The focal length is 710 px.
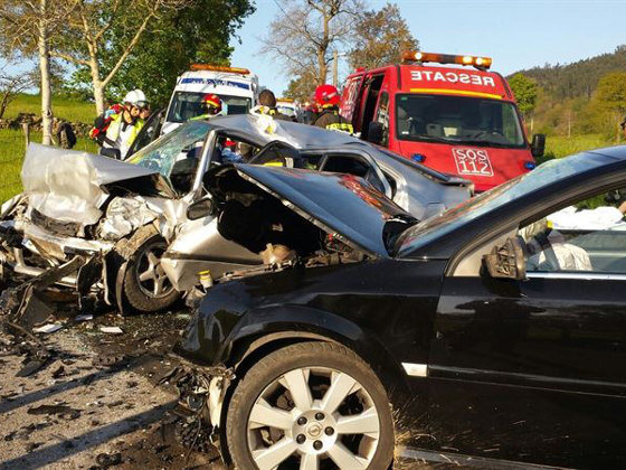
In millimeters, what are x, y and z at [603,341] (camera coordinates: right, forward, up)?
(1119, 2711, -412)

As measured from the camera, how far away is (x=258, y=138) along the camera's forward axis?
6.81 meters

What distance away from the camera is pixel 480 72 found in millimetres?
10173

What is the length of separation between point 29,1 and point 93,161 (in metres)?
7.79

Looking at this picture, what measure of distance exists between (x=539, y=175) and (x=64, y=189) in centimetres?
471

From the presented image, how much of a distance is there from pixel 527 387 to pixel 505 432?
21 centimetres

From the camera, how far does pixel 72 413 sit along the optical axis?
4.24m

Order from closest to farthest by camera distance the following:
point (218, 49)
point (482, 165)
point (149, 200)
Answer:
point (149, 200) → point (482, 165) → point (218, 49)

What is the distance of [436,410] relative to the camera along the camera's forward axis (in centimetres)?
293

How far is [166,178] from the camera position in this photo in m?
6.56

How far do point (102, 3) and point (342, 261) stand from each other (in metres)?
15.7

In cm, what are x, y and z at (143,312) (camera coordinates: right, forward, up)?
(-149, 625, -68)

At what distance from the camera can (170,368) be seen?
5.00 metres

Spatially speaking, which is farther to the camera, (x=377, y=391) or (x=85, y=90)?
(x=85, y=90)

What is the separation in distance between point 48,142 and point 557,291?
12.7 meters

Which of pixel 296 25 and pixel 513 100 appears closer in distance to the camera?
pixel 513 100

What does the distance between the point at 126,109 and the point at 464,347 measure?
10.0 m

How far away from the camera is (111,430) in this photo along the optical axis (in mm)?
4000

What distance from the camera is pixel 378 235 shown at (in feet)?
11.5

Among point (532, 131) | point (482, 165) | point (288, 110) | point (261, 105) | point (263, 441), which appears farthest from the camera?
point (532, 131)

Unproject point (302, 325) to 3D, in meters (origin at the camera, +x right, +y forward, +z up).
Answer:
(-0.05, 3.09, -0.39)

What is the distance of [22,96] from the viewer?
219 ft

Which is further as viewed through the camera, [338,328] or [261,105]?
[261,105]
